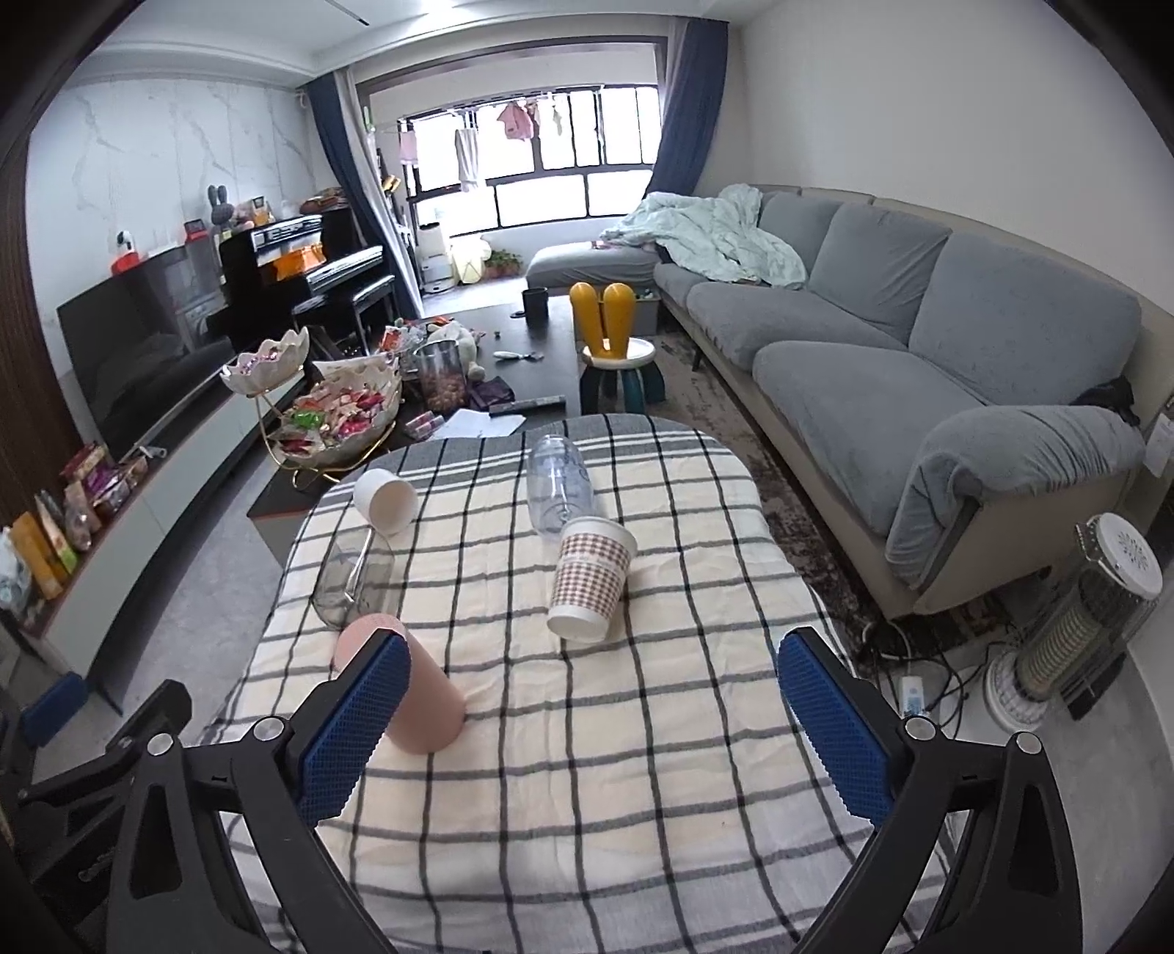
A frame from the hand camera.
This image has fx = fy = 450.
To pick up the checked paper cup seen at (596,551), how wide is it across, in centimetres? Approx. 5.7 cm
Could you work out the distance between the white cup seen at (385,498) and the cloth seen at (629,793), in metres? Approx. 0.395 m
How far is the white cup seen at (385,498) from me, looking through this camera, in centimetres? Approx. 47.8 cm
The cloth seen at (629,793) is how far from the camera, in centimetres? Approx. 27.3 cm
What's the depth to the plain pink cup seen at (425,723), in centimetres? Approx. 28.5 cm
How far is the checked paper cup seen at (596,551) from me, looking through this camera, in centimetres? Approx. 37.9 cm
